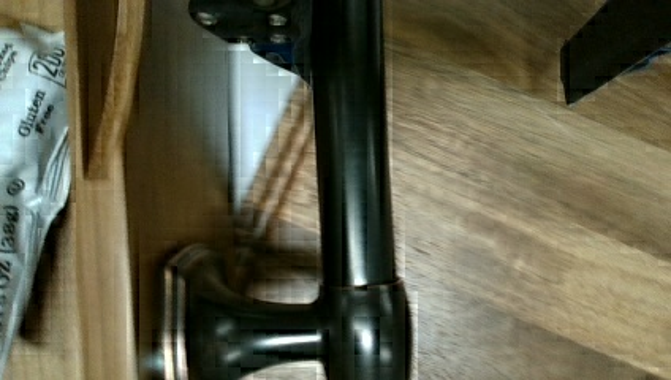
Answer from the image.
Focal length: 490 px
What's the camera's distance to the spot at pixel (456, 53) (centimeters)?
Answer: It's roughly 20.3 centimeters from the lens.
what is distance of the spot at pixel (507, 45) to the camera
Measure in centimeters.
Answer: About 20.3 centimeters.
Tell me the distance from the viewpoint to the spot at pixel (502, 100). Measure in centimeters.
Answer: The camera is 20.3 centimeters from the spot at pixel (502, 100).
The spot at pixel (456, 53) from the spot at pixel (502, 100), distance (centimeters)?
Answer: Approximately 2.7 centimeters.
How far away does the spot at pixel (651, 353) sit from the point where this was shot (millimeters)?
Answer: The spot at pixel (651, 353) sits about 200 millimeters away.
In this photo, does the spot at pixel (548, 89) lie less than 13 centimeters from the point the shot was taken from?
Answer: Nope.
